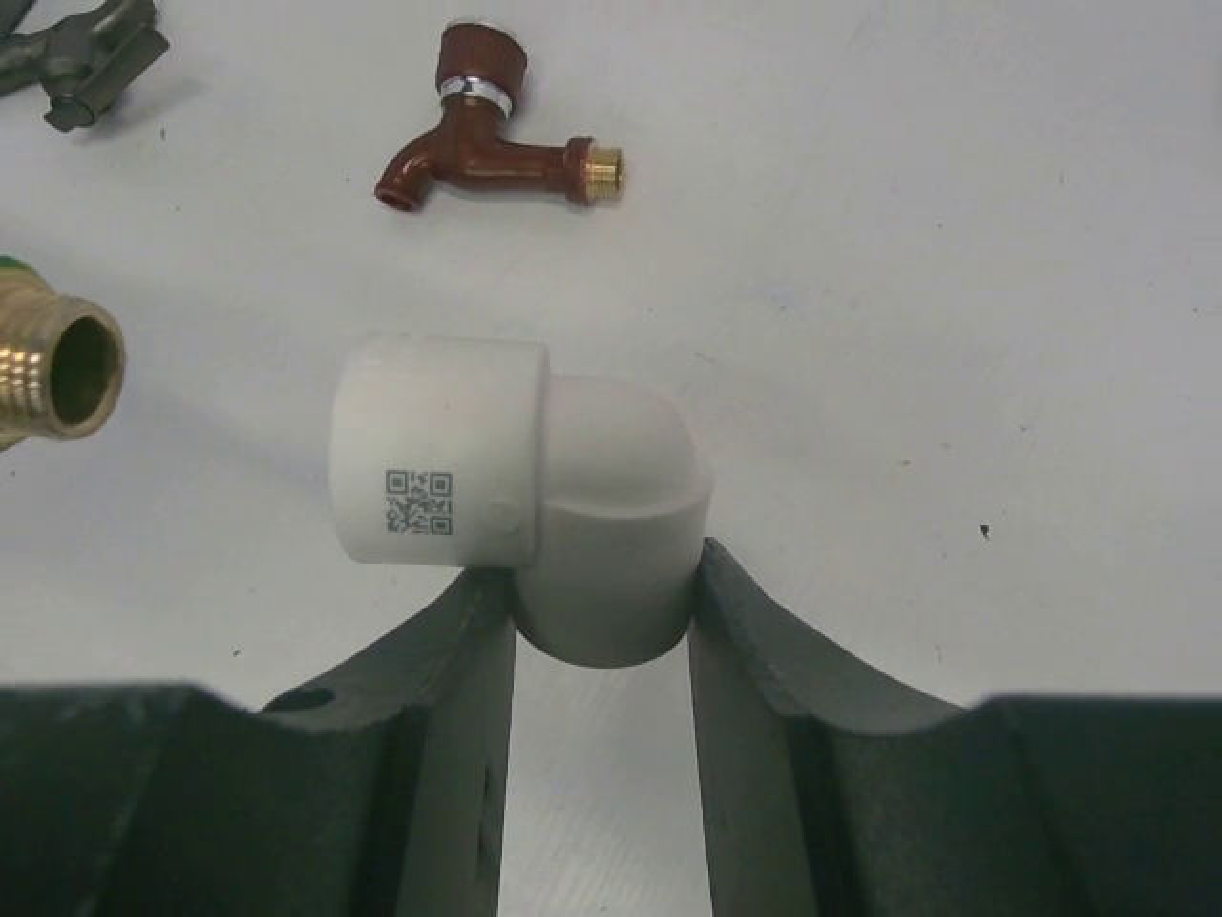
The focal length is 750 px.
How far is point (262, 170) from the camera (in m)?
0.353
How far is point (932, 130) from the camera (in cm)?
31.1
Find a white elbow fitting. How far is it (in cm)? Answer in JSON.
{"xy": [516, 488], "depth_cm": 10.8}
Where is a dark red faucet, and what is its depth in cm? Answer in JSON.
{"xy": [501, 153], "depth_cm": 31.2}
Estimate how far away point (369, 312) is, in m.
0.324
